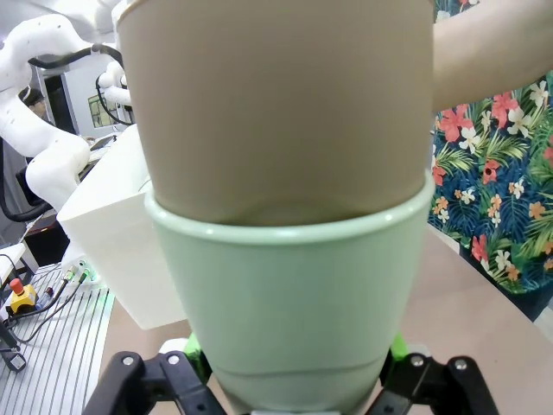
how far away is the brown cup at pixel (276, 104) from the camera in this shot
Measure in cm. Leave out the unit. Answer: 5.0
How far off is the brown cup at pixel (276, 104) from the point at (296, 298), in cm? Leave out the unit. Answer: 3.8
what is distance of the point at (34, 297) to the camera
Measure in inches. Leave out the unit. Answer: 28.1
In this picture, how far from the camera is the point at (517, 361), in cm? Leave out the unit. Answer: 27.6
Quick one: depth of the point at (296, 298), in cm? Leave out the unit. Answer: 6.3
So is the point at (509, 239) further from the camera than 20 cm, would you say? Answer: Yes
